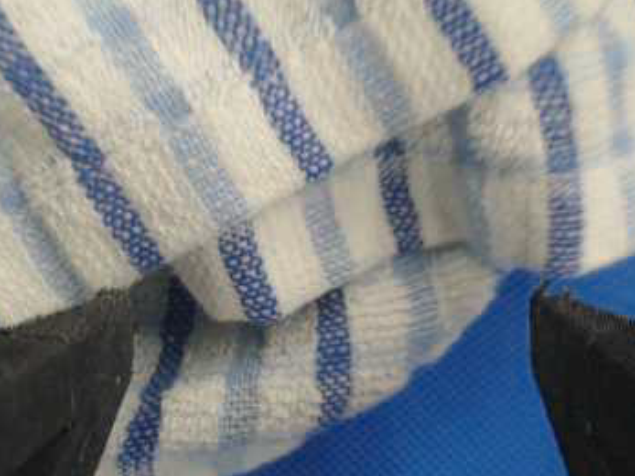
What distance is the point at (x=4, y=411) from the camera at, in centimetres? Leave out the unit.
11.9
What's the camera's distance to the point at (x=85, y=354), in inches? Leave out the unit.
5.7
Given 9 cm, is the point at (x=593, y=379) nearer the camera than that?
No
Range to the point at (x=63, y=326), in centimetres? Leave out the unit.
14.4
